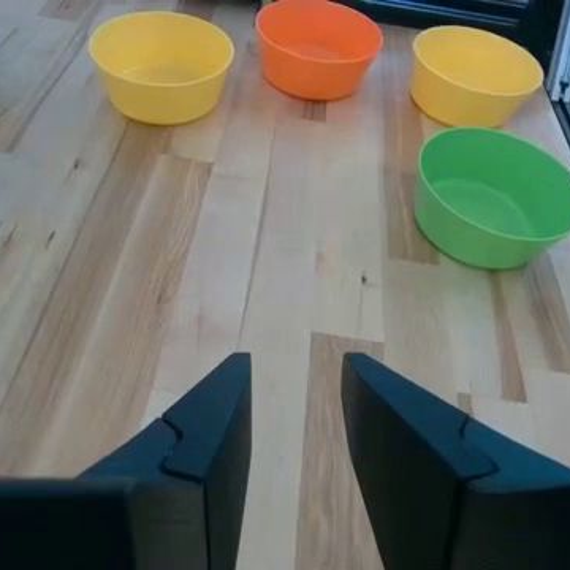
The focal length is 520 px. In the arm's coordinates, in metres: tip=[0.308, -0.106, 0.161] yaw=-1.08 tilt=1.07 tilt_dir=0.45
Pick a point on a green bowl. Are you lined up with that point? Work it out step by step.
Green bowl: at (501, 206)
Spot straight below the gripper: below the picture
Offset right in the picture ≈ 0.198 m
Offset up in the picture ≈ 0.262 m
Picture right, in the arm's axes = (cos(yaw), sin(yaw)) = (cos(-1.08), sin(-1.08)) = (0.471, -0.882)
Picture up, in the arm's axes = (-sin(yaw), cos(yaw)) = (0.882, 0.471)
Move = offset right × picture right + offset up × picture up = 0.198 × (0.471, -0.882) + 0.262 × (0.882, 0.471) = (0.324, -0.051) m
Target = tip + move = (0.308, -0.106) + (0.324, -0.051) = (0.632, -0.157) m
Length of the move = √(0.324² + (-0.051)²) = 0.328 m
Lined up (within 0.02 m)? 0.328 ≥ 0.02, so no
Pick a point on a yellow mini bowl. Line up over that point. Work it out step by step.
Yellow mini bowl: at (160, 53)
Spot straight below the gripper: below the picture
Offset right in the picture ≈ -0.089 m
Offset up in the picture ≈ 0.415 m
Picture right, in the arm's axes = (cos(yaw), sin(yaw)) = (cos(-1.08), sin(-1.08)) = (0.471, -0.882)
Picture up, in the arm's axes = (-sin(yaw), cos(yaw)) = (0.882, 0.471)
Move = offset right × picture right + offset up × picture up = -0.089 × (0.471, -0.882) + 0.415 × (0.882, 0.471) = (0.324, 0.274) m
Target = tip + move = (0.308, -0.106) + (0.324, 0.274) = (0.632, 0.168) m
Length of the move = √(0.324² + 0.274²) = 0.424 m
Lined up before the move (within 0.02 m)? 0.424 ≥ 0.02, so no
